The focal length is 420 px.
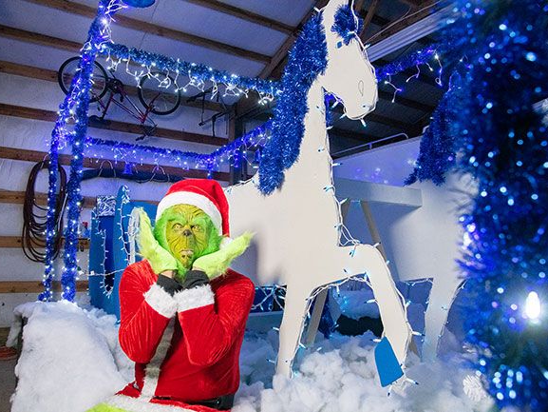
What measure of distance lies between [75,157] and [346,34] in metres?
2.40

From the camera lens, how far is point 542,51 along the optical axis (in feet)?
3.37

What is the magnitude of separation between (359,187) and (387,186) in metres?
0.23

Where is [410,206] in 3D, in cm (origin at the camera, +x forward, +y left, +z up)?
(232, -75, 0)

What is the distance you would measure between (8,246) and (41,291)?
28.2 inches

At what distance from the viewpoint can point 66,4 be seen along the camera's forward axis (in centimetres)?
504

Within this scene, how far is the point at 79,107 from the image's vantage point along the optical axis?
320 cm

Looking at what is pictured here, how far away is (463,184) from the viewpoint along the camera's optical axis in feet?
6.78

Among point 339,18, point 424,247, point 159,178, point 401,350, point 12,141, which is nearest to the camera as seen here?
point 401,350

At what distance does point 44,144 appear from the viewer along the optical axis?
5.75 meters

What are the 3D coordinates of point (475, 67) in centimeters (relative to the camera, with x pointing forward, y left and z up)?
(112, -53, 36)

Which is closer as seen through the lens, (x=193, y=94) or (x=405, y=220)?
(x=405, y=220)

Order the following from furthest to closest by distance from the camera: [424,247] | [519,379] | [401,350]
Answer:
[424,247] > [401,350] > [519,379]

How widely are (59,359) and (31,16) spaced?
188 inches

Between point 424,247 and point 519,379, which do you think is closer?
point 519,379

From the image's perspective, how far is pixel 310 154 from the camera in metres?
1.83

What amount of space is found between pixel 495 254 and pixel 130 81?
6319 mm

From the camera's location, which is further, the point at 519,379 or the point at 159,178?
the point at 159,178

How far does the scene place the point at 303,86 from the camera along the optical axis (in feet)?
6.32

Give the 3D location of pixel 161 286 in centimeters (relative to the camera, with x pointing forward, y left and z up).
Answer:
(133, 35, -25)

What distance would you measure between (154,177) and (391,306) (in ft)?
18.4

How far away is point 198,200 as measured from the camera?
156 cm

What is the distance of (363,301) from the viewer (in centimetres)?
382
